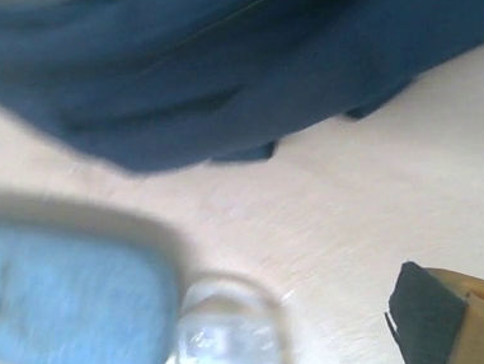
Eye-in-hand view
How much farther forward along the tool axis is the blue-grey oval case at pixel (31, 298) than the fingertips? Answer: Depth-wise, along the approach, the blue-grey oval case at pixel (31, 298) lies in front of the fingers by 3.3 inches.
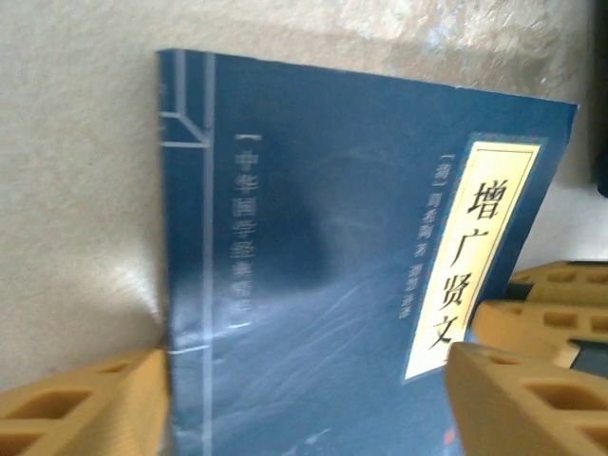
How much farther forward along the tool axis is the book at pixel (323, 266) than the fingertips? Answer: Depth-wise, along the approach, the book at pixel (323, 266) lies in front of the fingers by 0.6 inches.
